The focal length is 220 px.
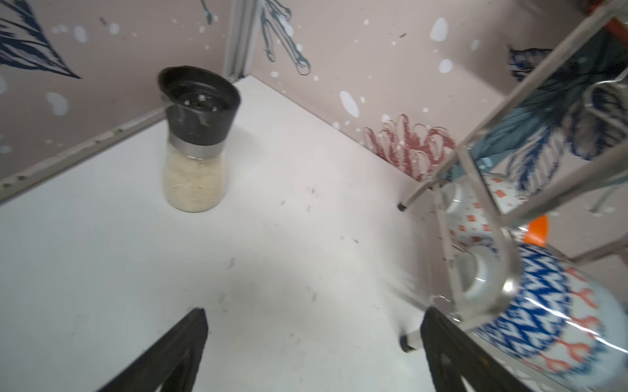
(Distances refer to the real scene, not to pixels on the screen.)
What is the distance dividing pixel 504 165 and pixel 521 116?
106 mm

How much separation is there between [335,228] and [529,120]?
1.528 ft

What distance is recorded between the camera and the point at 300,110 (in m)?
0.501

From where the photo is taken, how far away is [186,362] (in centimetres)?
8.1

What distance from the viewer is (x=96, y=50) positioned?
257 millimetres

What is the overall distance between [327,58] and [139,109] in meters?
0.364

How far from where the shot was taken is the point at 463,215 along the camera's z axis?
30.0 cm

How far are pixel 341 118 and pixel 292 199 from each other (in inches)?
11.65

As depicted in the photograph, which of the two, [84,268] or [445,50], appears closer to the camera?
[84,268]

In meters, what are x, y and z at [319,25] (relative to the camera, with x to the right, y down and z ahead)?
(0.011, -0.315, 0.449)

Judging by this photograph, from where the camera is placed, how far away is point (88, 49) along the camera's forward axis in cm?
24.9

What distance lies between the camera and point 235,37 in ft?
1.547

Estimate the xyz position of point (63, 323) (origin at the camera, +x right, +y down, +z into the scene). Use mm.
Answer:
(-182, 90, 161)

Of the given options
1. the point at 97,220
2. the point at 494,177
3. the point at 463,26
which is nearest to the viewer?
the point at 97,220

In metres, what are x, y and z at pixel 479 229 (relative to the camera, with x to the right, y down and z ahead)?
(0.217, 0.046, 0.288)

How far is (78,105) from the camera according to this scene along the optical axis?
0.268m

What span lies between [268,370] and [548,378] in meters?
0.269

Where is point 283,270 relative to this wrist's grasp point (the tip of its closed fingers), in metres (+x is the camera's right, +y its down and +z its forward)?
(-0.034, 0.035, 0.161)

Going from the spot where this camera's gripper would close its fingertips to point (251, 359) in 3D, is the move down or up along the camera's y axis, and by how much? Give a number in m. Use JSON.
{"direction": "down", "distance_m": 0.088}

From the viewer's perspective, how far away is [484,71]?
0.425 m

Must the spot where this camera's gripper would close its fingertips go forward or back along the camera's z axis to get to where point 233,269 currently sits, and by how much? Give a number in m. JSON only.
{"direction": "forward", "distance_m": 0.139}

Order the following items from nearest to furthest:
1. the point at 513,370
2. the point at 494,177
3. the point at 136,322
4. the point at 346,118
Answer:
the point at 136,322 < the point at 513,370 < the point at 494,177 < the point at 346,118

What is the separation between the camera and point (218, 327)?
0.198 meters

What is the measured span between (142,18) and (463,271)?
489 millimetres

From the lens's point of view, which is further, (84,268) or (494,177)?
(494,177)

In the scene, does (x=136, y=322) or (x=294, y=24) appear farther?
(x=294, y=24)

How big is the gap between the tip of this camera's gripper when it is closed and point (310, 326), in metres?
0.160
